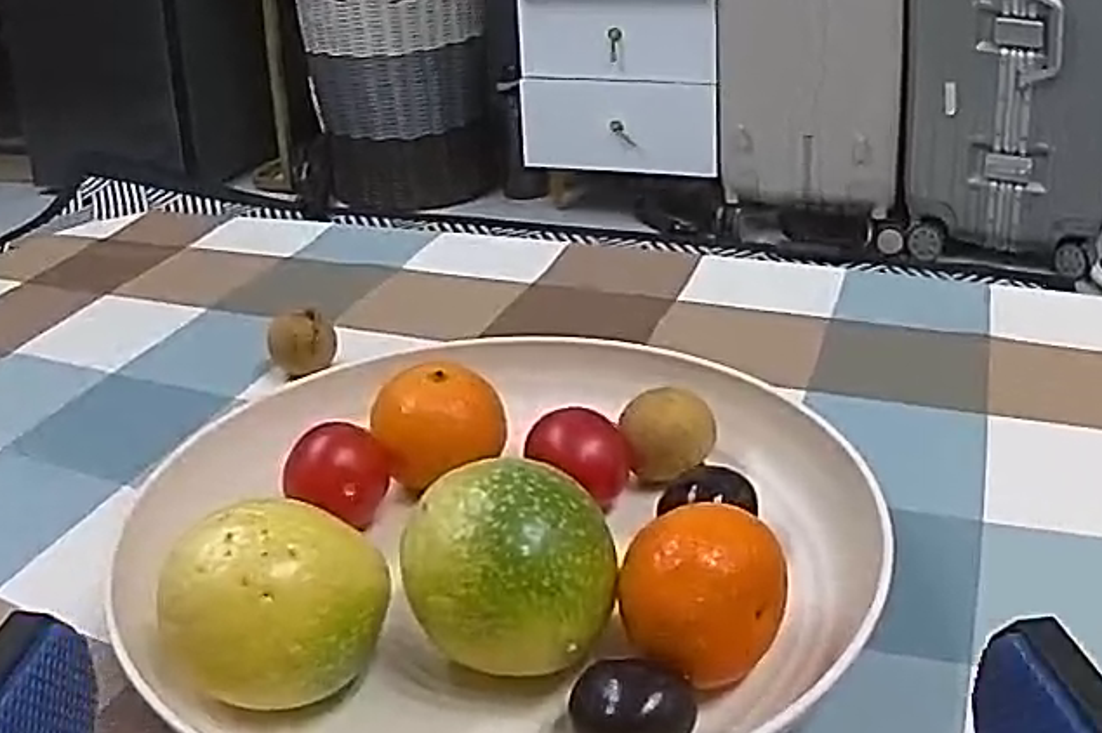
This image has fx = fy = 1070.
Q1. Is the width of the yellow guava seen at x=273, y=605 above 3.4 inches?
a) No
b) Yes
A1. a

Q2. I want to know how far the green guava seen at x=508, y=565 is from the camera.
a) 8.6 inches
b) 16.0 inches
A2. a

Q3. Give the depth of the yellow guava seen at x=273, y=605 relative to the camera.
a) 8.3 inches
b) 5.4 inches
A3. a

